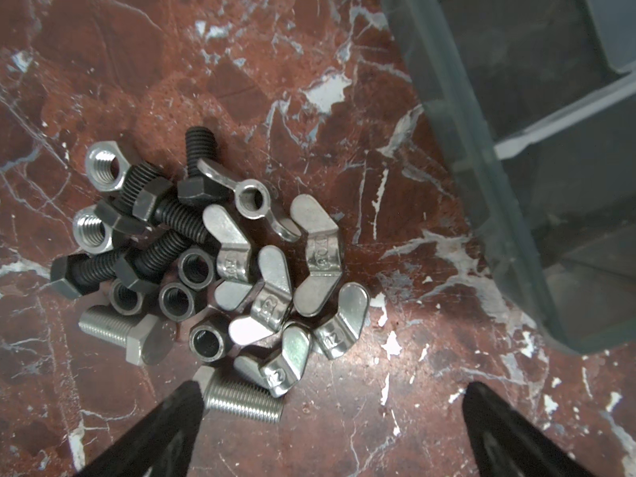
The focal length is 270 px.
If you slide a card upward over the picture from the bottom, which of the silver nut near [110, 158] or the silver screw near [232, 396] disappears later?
the silver nut

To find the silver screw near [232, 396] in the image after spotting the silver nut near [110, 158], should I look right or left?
right

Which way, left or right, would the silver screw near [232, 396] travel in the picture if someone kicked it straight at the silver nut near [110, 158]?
left

